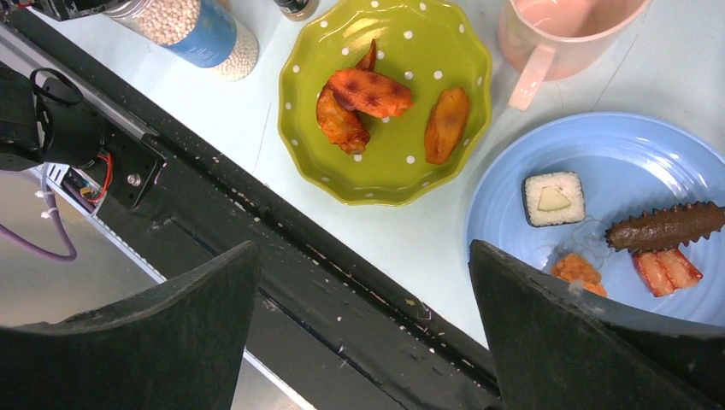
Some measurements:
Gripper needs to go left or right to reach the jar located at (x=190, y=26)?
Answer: left
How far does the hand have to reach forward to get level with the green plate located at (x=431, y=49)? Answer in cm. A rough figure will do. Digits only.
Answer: 23
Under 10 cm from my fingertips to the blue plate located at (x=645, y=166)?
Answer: nope
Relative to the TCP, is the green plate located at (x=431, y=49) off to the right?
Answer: yep
